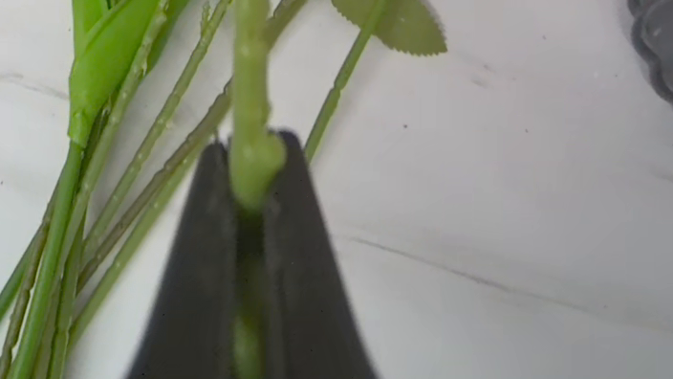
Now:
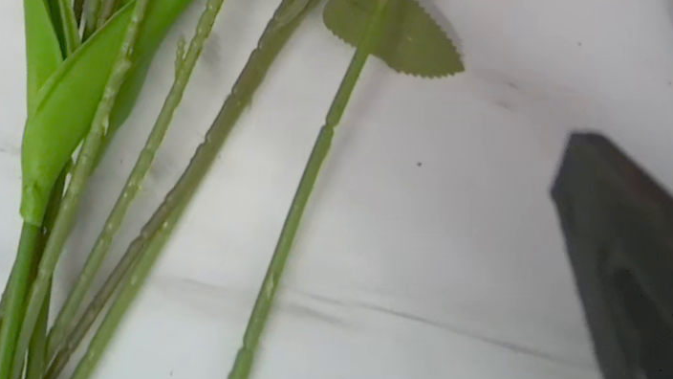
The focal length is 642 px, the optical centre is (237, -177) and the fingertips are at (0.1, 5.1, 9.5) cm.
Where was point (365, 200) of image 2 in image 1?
[361, 153]
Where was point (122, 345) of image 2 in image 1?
[143, 259]
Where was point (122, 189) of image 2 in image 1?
[151, 127]
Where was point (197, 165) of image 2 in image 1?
[214, 113]
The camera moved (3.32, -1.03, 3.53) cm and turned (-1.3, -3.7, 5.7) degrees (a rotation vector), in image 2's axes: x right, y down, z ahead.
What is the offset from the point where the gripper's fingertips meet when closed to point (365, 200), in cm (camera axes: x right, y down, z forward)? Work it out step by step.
Match in image 1: (361, 153)
Lens distortion: small
With the camera's turn undone = (361, 153) rotated by (1.3, 3.7, -5.7) degrees = (435, 124)
Disparity in y = 124 - 200 = -76 px
Pixels from centre = 124 - (-177) = 301 px
Depth = (focal length * move down - pixels from centre * move ahead) / disparity = (642 * (-1.03) - 301 * 3.53) / (-76) = (-661.26 - 1062.53) / (-76) = -1723.79 / (-76) = 22.7 cm
Right of the camera ≈ 4.6 cm
Down from the camera ≈ 12.5 cm
From the fingertips = (right, down, depth) - fingertips = (4.6, 12.5, 22.7) - (0.1, 5.1, 9.5) = (4.5, 7.4, 13.2) cm
If I closed now, would that point be between the fingertips? no
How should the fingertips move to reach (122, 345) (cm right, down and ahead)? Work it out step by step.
Match in image 1: (143, 259)
Lens distortion: small
With the camera's turn undone = (143, 259) rotated by (1.3, 3.7, -5.7) degrees = (228, 241)
Disparity in x = 228 - 122 = 106 px
Pixels from centre = 228 - 237 = -9 px
Depth = (focal length * move right - pixels from centre * move ahead) / disparity = (642 * 3.32 - (-9) * 3.53) / 106 = (2131.44 - (-31.77)) / 106 = 2163.21 / 106 = 20.4 cm
Right of the camera ≈ -3.6 cm
Down from the camera ≈ 15.5 cm
From the fingertips = (right, down, depth) - fingertips = (-3.6, 15.5, 20.4) - (0.1, 5.1, 9.5) = (-3.7, 10.4, 10.9) cm
If I closed now, would that point be between the fingertips? no
